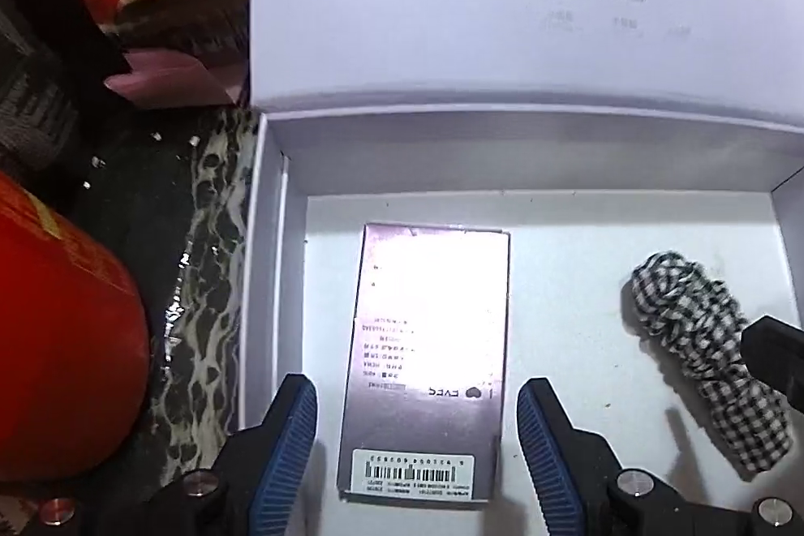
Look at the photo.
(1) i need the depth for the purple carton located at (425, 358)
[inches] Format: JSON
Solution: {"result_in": 6.0}
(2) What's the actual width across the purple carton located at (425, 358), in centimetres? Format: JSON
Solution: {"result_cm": 4.9}
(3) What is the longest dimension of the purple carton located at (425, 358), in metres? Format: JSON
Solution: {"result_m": 0.090}
